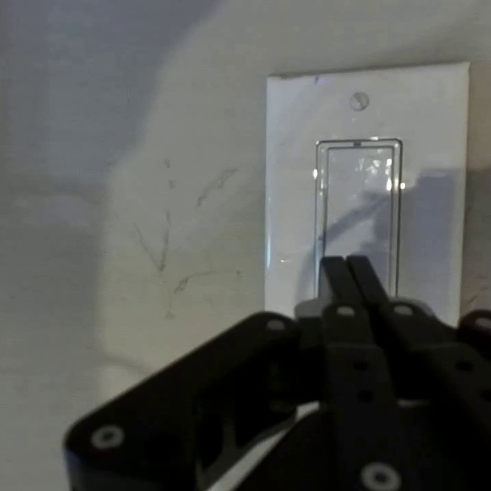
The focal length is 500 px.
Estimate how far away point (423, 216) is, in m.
0.192
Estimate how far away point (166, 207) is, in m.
0.235
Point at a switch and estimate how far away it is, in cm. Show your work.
Location: (366, 116)
Edge pixels: (265, 188), (464, 192)
Apparent size = sqrt((464 - 265)**2 + (192 - 188)**2) = 199 px
Actual size ~ 7.9 cm
Depth = focal length * actual size / apparent size = 500 * 7.9 / 199 = 19.8 cm
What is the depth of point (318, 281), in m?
0.208
